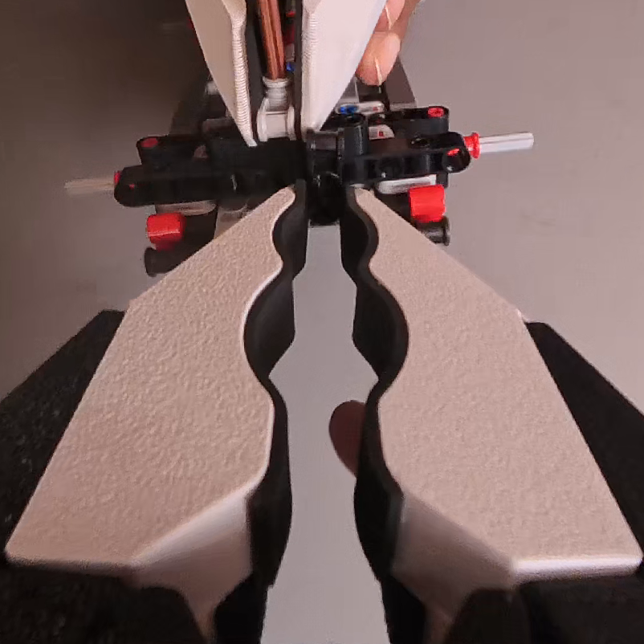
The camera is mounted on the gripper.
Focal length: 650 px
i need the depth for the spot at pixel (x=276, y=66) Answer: The spot at pixel (x=276, y=66) sits about 0.139 metres away.
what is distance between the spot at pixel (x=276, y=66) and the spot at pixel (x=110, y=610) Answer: Around 0.113 metres, point to point.
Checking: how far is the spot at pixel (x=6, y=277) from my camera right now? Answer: Close to 0.296 metres.
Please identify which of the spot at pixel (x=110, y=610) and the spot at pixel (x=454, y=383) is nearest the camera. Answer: The spot at pixel (x=110, y=610) is in front.
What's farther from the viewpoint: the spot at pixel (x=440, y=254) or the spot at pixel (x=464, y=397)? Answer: Probably the spot at pixel (x=440, y=254).
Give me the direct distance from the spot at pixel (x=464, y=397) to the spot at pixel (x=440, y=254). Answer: That's roughly 0.033 metres.
